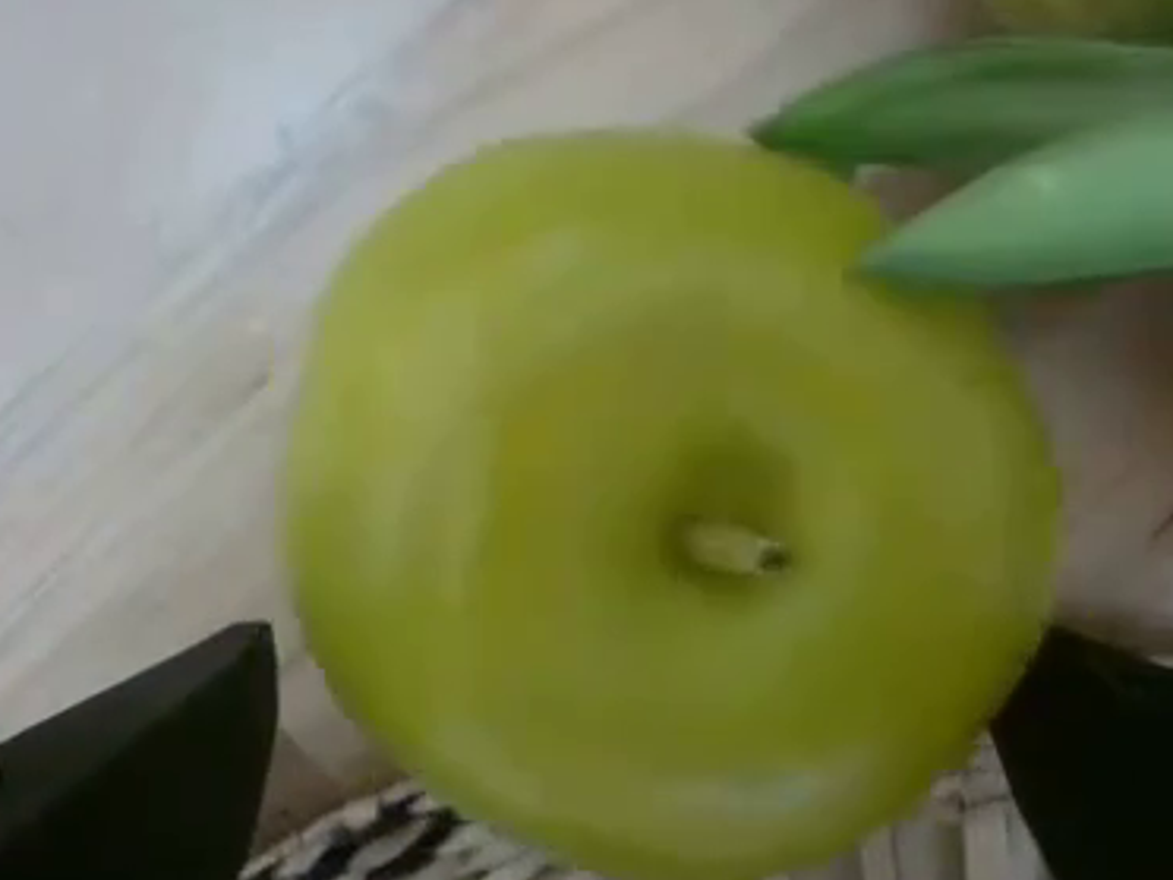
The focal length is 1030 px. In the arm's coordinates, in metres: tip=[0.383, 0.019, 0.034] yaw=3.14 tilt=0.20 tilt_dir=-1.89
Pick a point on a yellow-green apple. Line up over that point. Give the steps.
Yellow-green apple: at (666, 544)
Going straight down, the gripper lands at: (631, 667)
Gap right in the picture ≈ -0.001 m
Gap up in the picture ≈ 0.019 m
Picture right, in the arm's axes = (cos(yaw), sin(yaw)) = (cos(3.14), sin(3.14)) = (-1.000, 0.002)
Picture up, in the arm's axes = (-sin(yaw), cos(yaw)) = (-0.002, -1.000)
Move = gap right · picture right + gap up · picture up = -0.001 · (-1.000, 0.002) + 0.019 · (-0.002, -1.000) = (0.001, -0.019) m
Goal = tip + move = (0.383, 0.019) + (0.001, -0.019) = (0.384, 0.000) m
Length of the move = √(0.001² + (-0.019)²) = 0.019 m
Lined up before the move (within 0.02 m)? 0.019 < 0.02, so yes
